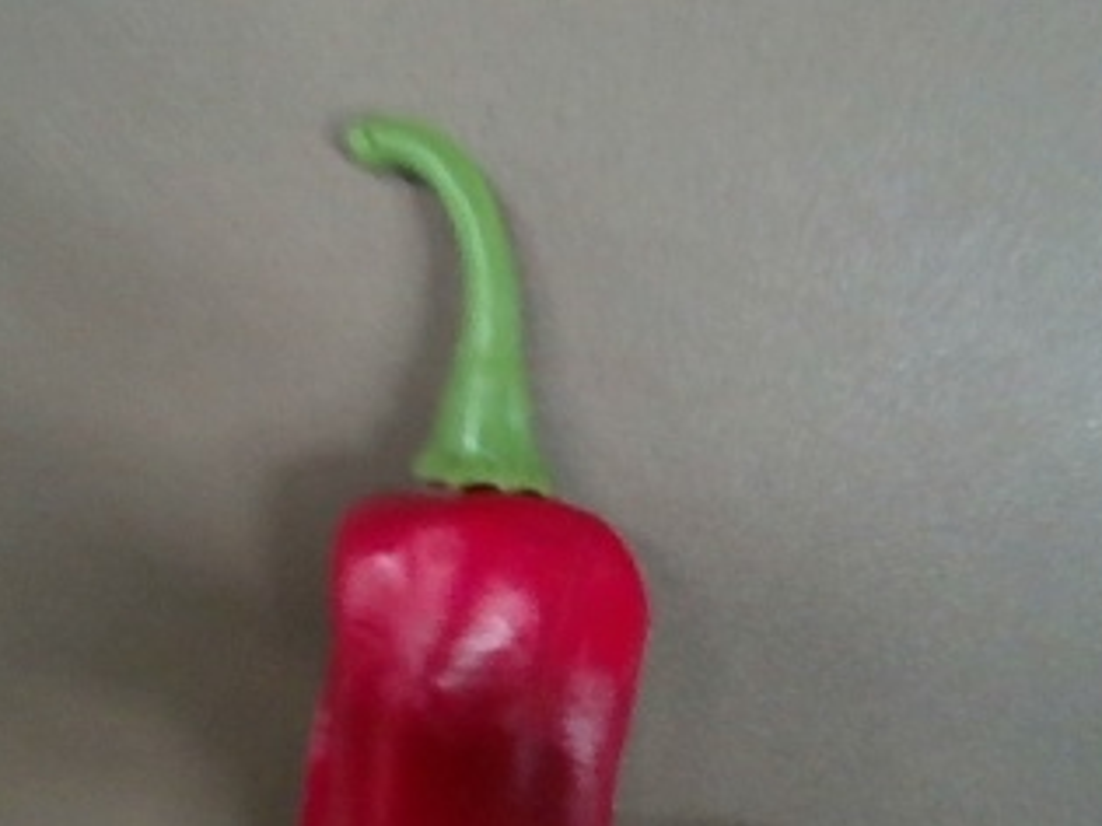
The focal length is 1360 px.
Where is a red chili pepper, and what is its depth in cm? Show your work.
Position in the image: (491, 614)
Opposite edges: (323, 702), (622, 739)
Apparent size = sqrt((622 - 323)**2 + (739 - 702)**2) = 301 px
True size ~ 3.6 cm
Distance = focal length * true size / apparent size = 1360 * 3.6 / 301 = 16.3 cm
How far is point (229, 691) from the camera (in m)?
0.192
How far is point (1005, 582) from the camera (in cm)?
18.6
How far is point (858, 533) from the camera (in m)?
0.185
